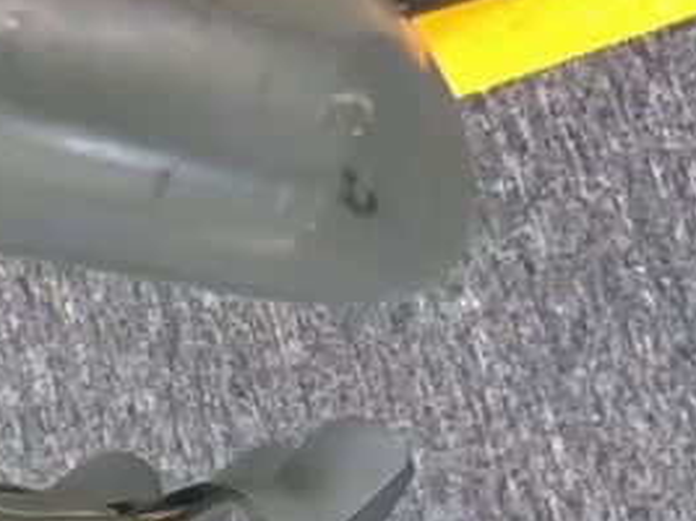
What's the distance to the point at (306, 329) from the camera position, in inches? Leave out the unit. 26.4
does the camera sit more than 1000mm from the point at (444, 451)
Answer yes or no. No.
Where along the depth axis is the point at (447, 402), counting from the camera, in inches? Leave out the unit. 25.7
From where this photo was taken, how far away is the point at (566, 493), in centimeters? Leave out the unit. 63.7
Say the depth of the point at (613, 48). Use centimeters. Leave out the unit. 63.7
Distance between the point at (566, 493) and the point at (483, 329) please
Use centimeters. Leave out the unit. 9.3
